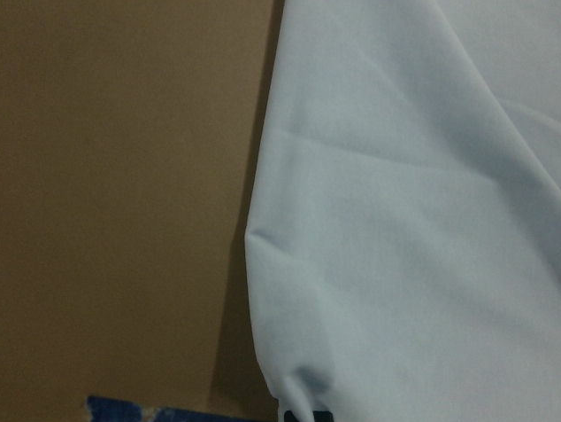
(1) Can you measure the spot at [225, 168] to the spot at [343, 293] in cm? Round it. Just the number.
Solution: 7
(2) Between the spot at [557, 355] and the spot at [343, 293], which is further from where the shot was taken?
Solution: spot at [557, 355]
(3) Does the gap between the lens and the spot at [442, 88] exceed 10 centimeters? Yes or no?
Solution: Yes.
(4) Is the spot at [225, 168] set back farther from the camera than the spot at [411, 75]? Yes or no?
Solution: No.
(5) Which is nearer to us in this shot, the spot at [81, 224] or the spot at [438, 397]?
Solution: spot at [81, 224]
